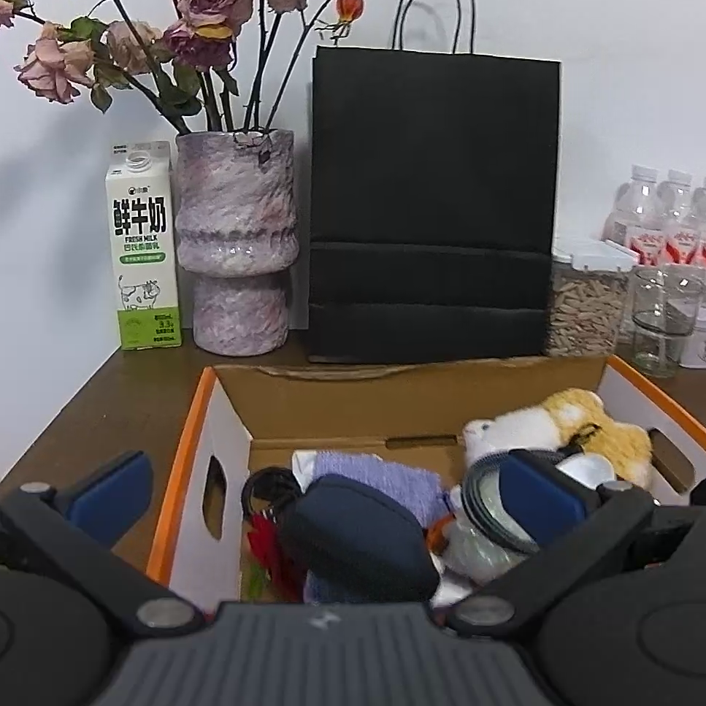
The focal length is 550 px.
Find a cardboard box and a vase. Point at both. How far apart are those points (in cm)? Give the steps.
Cardboard box: at (249, 416), depth ≈ 40.8 cm
Vase: at (236, 192), depth ≈ 52.1 cm
Offset in the image plane ≈ 20.1 cm
Depth offset = 52.1 − 40.8 = 11.3 cm
Total distance = √(offset in the image plane² + depth offset²) = √(20.1² + 11.3²) = 23.1 cm
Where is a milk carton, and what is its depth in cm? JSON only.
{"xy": [139, 169], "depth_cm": 55.0}
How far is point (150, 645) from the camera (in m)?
0.051
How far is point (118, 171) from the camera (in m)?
0.548
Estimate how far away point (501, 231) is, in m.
0.533
